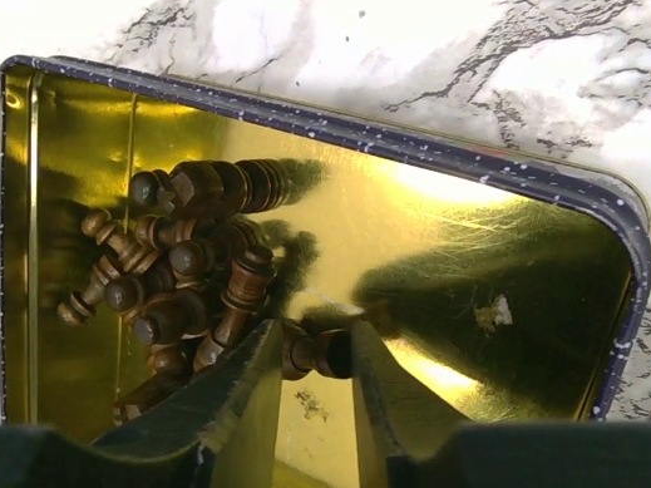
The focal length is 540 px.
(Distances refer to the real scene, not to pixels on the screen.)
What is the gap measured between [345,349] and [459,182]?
5.7 centimetres

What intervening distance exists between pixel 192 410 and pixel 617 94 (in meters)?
0.115

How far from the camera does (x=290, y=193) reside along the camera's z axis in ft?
0.563

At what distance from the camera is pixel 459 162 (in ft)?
0.323

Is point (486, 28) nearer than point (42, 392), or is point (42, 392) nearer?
point (486, 28)

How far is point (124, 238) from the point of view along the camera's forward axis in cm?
19.2

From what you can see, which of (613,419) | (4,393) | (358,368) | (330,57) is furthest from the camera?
(4,393)

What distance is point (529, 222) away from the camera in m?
0.136

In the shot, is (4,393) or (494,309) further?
(4,393)

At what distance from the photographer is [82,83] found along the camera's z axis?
0.554 ft

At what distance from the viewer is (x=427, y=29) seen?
0.478ft

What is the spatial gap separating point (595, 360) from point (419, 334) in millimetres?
47

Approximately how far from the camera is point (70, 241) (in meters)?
0.189

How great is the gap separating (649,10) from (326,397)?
0.139 meters

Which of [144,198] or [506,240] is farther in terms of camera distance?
[144,198]

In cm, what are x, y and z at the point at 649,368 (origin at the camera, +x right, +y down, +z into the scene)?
(8.1, 3.1, 13.1)

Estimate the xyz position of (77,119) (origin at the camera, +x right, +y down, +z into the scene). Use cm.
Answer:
(-7.9, -4.0, 17.7)

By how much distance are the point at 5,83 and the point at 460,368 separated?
149mm

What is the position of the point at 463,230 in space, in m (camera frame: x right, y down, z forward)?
(0.037, -0.004, 0.146)

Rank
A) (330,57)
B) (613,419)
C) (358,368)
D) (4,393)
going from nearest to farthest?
(358,368), (613,419), (330,57), (4,393)

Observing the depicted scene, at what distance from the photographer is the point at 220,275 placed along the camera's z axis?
0.578ft

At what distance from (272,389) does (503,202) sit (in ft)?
0.244

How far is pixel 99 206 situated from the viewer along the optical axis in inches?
7.65
